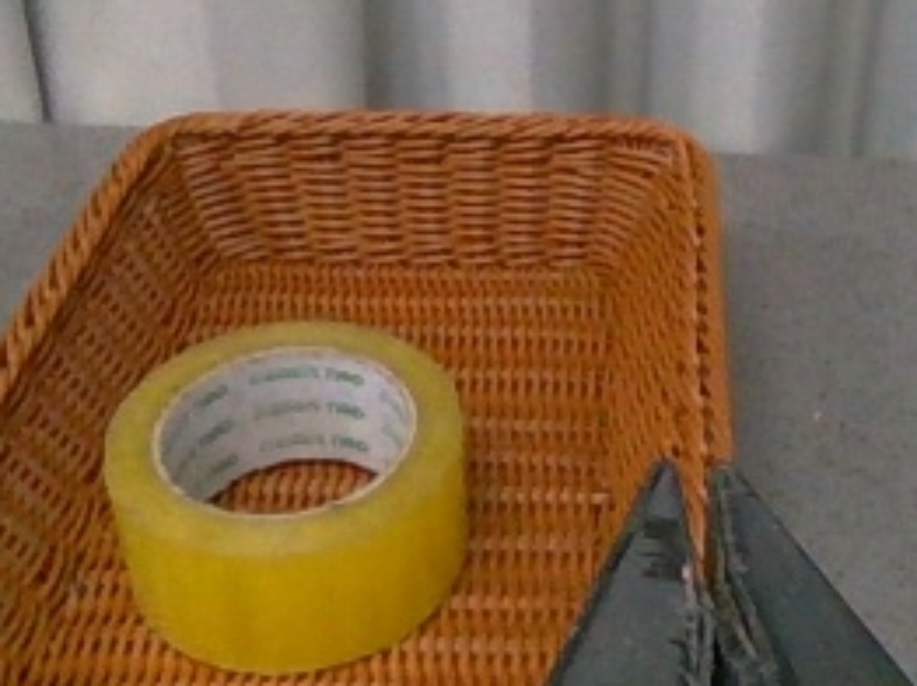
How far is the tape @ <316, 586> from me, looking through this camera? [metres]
About 0.396 metres.
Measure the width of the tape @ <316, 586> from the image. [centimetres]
Looks like 10.2 centimetres.
